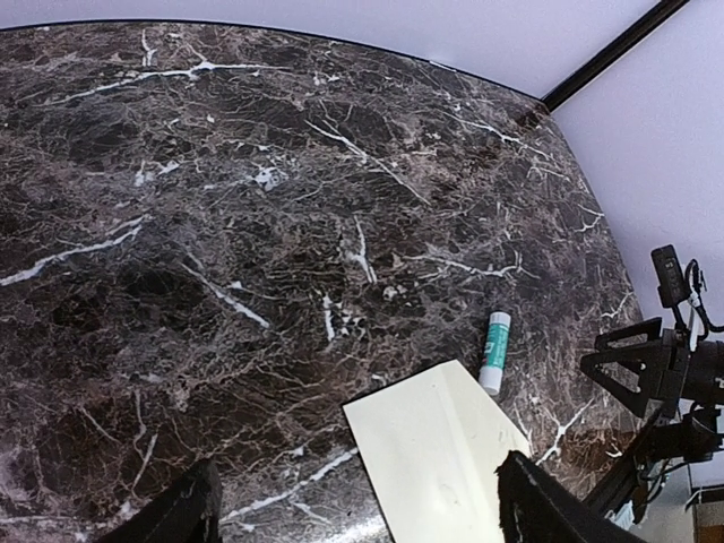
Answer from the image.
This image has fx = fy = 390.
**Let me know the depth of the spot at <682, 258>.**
Depth: 604 mm.

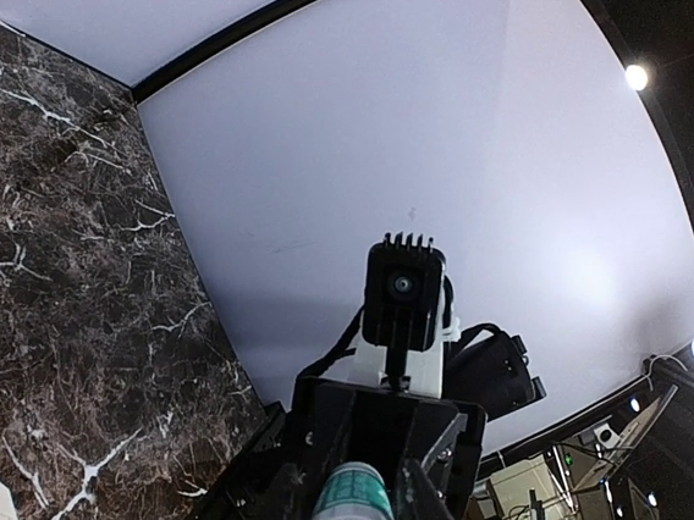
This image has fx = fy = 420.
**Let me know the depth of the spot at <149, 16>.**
Depth: 608 mm.

